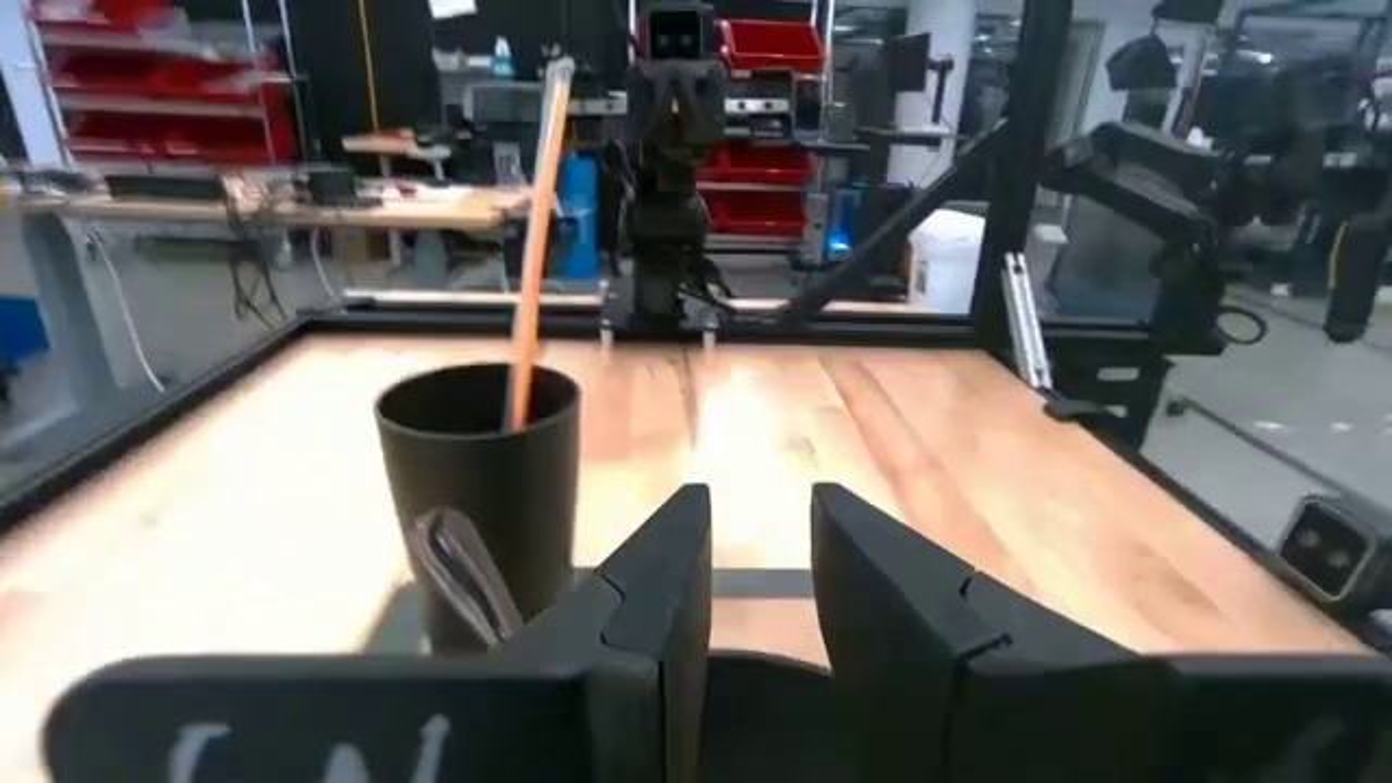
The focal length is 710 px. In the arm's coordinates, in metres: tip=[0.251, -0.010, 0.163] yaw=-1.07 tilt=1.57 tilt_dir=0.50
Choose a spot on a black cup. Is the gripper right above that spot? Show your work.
Black cup: pixel (481, 490)
Going straight down, the gripper lands: below the picture
Gap right in the picture ≈ -0.087 m
Gap up in the picture ≈ 0.127 m
Picture right, in the arm's axes = (cos(yaw), sin(yaw)) = (cos(-1.07), sin(-1.07)) = (0.480, -0.877)
Picture up, in the arm's axes = (-sin(yaw), cos(yaw)) = (0.877, 0.480)
Move = gap right × picture right + gap up × picture up = -0.087 × (0.480, -0.877) + 0.127 × (0.877, 0.480) = (0.070, 0.137) m
Goal = tip + move = (0.251, -0.010) + (0.070, 0.137) = (0.321, 0.127) m
Distance to move = √(0.070² + 0.137²) = 0.154 m
Lined up (within 0.02 m)? 0.154 ≥ 0.02, so no
